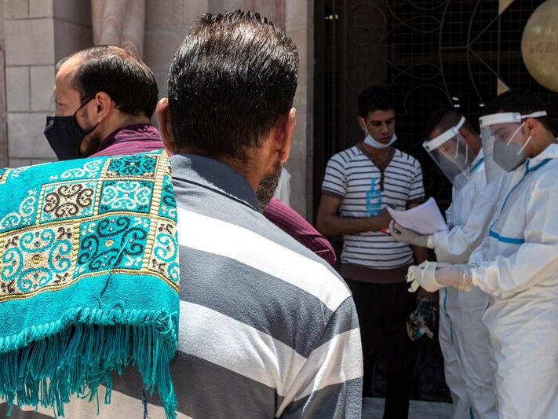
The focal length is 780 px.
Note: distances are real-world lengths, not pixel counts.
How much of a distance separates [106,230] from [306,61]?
14.0 feet

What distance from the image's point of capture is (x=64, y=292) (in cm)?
108

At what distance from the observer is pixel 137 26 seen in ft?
16.9

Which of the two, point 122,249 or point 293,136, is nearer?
point 122,249

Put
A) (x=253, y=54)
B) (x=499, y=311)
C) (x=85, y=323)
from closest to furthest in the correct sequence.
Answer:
(x=85, y=323)
(x=253, y=54)
(x=499, y=311)

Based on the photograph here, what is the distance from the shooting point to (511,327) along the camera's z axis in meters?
3.71

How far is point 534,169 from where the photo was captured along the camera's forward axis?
368 cm

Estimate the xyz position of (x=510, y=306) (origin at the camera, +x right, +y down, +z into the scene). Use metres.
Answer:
(1.11, 0.46, 3.73)

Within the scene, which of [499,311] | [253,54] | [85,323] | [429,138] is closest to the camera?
[85,323]

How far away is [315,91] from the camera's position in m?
5.50

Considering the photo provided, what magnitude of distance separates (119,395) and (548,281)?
9.65 feet

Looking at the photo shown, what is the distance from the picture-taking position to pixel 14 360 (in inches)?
42.8

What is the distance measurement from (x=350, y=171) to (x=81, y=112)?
2440mm

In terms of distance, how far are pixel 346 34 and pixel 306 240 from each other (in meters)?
3.61

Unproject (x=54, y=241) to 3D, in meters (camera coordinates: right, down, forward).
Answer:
(-0.32, 0.05, 1.12)

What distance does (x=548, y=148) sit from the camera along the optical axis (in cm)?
367

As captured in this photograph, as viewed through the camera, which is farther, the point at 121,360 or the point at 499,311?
the point at 499,311

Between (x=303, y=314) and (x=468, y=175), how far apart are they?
12.3 feet

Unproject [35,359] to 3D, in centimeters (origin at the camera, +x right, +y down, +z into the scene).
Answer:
(-34, 21, 108)

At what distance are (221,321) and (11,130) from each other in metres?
4.45

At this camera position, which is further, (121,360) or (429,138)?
(429,138)

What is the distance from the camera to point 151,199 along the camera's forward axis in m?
1.14

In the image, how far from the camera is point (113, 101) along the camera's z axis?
267 cm
